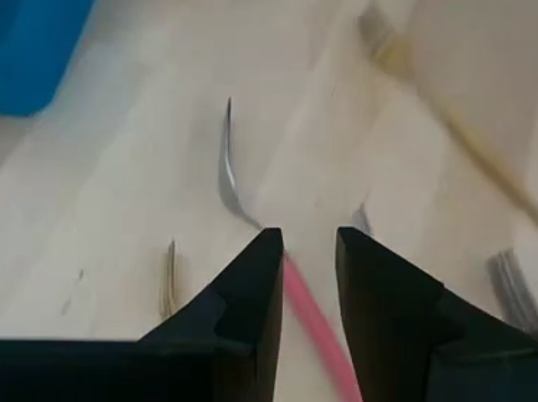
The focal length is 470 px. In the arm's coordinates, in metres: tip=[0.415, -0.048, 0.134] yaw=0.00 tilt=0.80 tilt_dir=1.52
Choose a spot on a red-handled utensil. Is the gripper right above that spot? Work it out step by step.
Red-handled utensil: at (320, 336)
Spot straight below the gripper: (269, 323)
Error right in the picture ≈ 0.024 m
Error up in the picture ≈ -0.007 m
Picture right, in the arm's axes = (cos(yaw), sin(yaw)) = (cos(0.00), sin(0.00)) = (1.000, 0.000)
Picture up, in the arm's axes = (-sin(yaw), cos(yaw)) = (0.000, 1.000)
Move = error right * picture right + error up * picture up = 0.024 * (1.000, 0.000) + (-0.007) * (0.000, 1.000) = (0.024, -0.007) m
New position = tip + move = (0.415, -0.048) + (0.024, -0.007) = (0.439, -0.055) m
Length of the move = sqrt(0.024^2 + (-0.007)^2) = 0.025 m
Lined up (within 0.02 m)? 0.025 >= 0.02, so no
